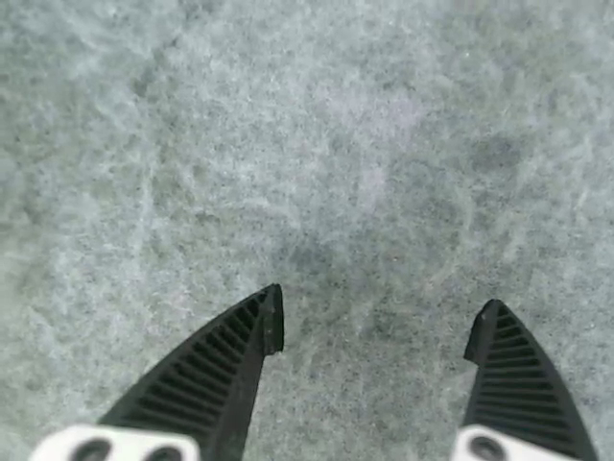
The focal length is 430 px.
### Camera-to-spot at (589, 356) range?
15.3 centimeters.

### Camera-to-spot at (35, 307) range?
13.7 centimeters.

### Camera-to-spot at (522, 230) range?
14.9 centimeters.

### Camera-to-spot at (242, 126) range?
14.0 centimeters.

### Camera-to-spot at (366, 425) range?
14.6 centimeters.

### Camera-to-spot at (216, 361) range?
9.8 centimeters.

### Report the point-to-point distance between the spot at (242, 126) and the spot at (522, 230).
10.1 centimeters.

### Give me the range from the camera to the spot at (596, 183).
15.1 centimeters.

